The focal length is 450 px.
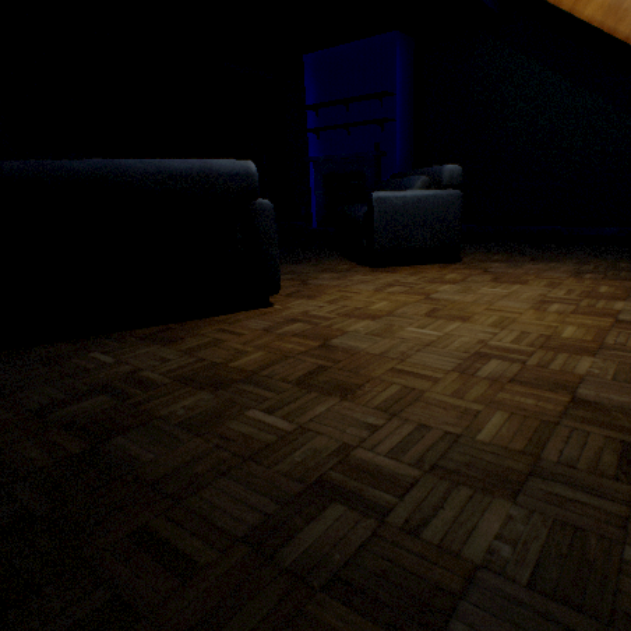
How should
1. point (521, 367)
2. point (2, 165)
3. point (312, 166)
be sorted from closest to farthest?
point (521, 367), point (2, 165), point (312, 166)

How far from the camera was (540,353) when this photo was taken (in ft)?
6.95

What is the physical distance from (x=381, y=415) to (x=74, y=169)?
2.16 m

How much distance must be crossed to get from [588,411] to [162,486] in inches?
57.8

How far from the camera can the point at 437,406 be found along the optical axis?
1.66 meters

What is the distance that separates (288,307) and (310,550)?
91.8 inches

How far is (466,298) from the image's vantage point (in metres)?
3.28

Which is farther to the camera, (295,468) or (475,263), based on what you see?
(475,263)

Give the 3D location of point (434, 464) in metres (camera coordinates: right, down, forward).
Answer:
(0.36, 0.45, 1.31)

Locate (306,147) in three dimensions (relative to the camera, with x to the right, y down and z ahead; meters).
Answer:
(-0.17, -3.60, 9.86)

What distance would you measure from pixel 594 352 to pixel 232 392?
5.68ft

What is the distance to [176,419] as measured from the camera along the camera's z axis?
170 cm

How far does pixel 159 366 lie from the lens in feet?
7.41

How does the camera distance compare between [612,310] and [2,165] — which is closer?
[2,165]

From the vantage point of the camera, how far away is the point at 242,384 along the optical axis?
1.98 m

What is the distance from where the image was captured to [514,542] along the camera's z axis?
995mm

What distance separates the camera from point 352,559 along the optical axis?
3.24 feet

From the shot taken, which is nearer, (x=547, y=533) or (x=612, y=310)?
(x=547, y=533)

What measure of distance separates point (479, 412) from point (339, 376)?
2.11 feet

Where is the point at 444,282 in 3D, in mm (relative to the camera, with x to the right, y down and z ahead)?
(1129, -279, 3844)

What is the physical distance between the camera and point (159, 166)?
276 centimetres

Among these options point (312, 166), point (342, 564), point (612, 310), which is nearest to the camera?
point (342, 564)

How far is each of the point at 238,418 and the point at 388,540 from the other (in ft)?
2.67
